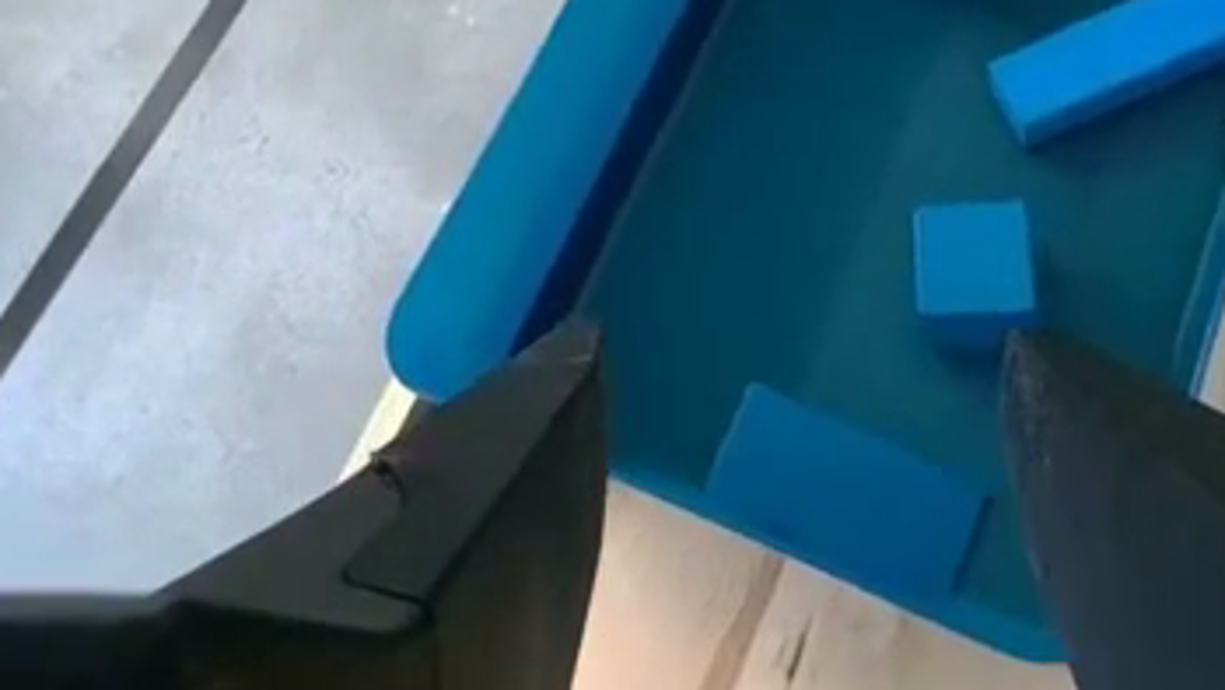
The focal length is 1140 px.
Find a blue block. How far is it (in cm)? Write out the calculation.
Position in the image: (1181, 29)
Endpoints: (1112, 7), (1150, 94)
Size in the image = sqrt((1150 - 1112)^2 + (94 - 7)^2) = 95 px
Real size ≈ 2.7 cm
Depth = focal length * real size / size in the image = 1140 * 2.7 / 95 = 32.4 cm
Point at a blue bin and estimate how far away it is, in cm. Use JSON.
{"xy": [754, 106], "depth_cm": 36.2}
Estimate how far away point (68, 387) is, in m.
1.48
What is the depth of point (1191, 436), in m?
0.08
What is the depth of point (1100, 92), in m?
0.31
